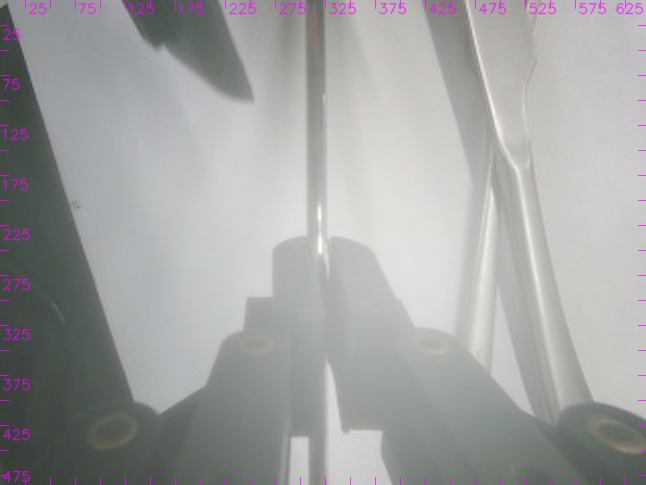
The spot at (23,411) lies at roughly 0.181 m from the camera.
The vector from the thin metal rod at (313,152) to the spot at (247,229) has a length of 0.043 m.
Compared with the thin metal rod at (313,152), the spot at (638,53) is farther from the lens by 0.055 m.
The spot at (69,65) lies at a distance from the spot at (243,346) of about 0.125 m.
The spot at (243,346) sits 0.069 m from the camera.
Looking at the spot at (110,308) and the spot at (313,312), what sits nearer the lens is the spot at (313,312).
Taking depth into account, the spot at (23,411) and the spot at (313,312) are 0.179 m apart.
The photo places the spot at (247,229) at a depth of 0.148 m.
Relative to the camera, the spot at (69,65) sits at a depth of 0.138 m.
